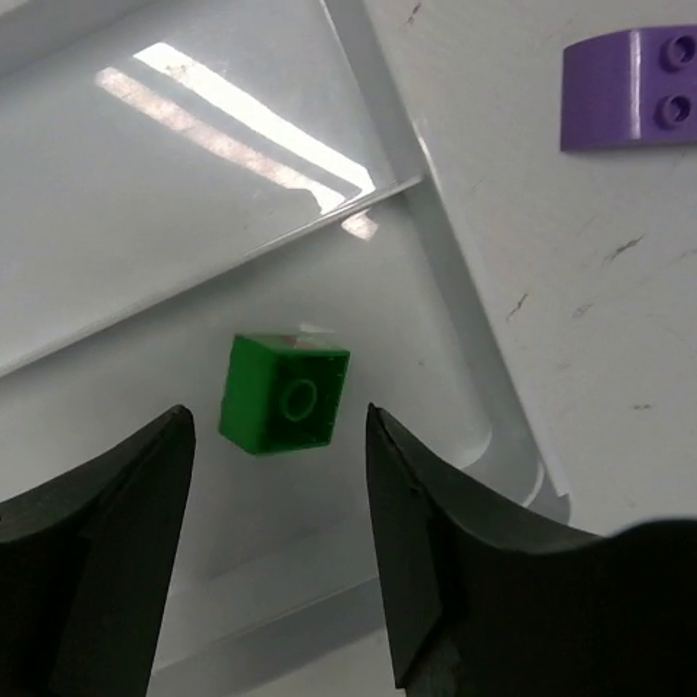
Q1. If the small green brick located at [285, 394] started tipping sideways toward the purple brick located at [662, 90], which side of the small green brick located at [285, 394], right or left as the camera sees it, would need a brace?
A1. right

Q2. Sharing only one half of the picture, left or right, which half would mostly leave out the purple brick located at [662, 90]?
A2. left

